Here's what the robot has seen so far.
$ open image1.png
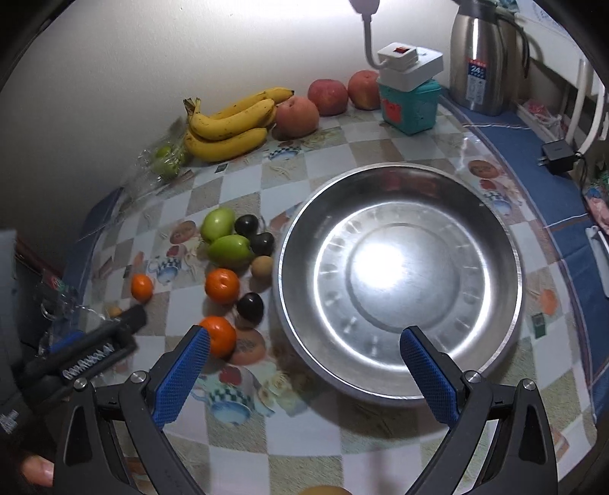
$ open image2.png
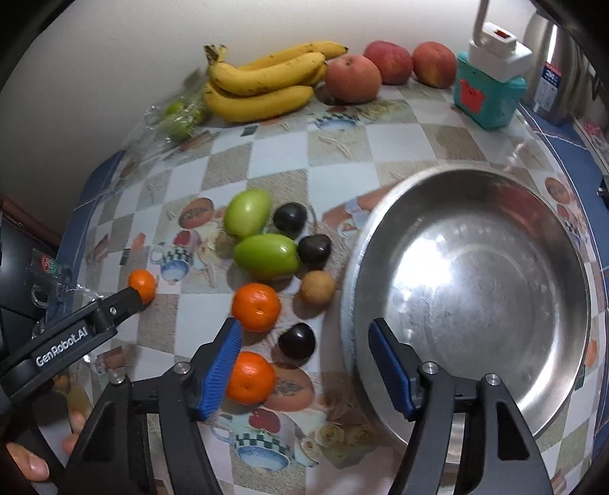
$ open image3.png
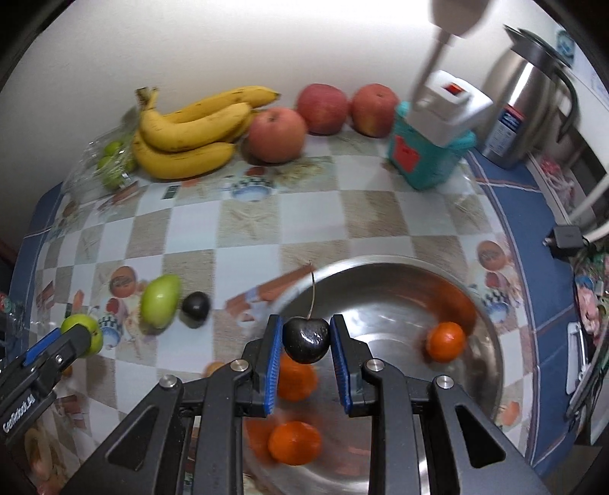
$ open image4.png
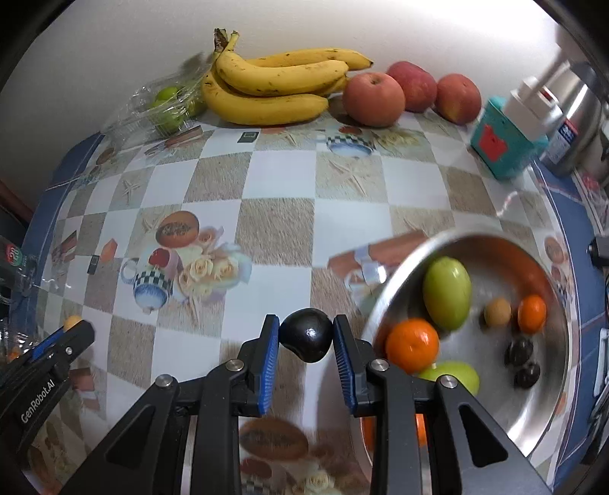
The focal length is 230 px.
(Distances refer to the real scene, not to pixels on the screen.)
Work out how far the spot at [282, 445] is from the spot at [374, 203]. 21.4 centimeters
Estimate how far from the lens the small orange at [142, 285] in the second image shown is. 20.0 centimeters
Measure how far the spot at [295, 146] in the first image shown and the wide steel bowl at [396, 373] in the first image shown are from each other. 33.8 centimeters
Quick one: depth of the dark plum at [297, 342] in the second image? 15.3 centimeters
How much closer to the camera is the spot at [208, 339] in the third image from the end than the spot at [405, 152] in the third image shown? 4.4 centimeters
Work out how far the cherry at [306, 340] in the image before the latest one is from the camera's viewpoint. 11.6 centimeters
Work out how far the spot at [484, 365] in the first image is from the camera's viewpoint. 12.3 centimeters
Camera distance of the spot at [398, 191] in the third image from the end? 15.7 centimeters
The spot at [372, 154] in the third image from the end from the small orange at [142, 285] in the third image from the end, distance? 27.1 centimeters
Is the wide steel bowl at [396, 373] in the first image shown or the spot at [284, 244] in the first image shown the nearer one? the wide steel bowl at [396, 373] in the first image shown
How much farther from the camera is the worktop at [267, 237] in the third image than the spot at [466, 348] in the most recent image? 8.4 centimeters
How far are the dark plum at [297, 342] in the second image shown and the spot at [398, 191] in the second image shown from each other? 12.9 centimeters
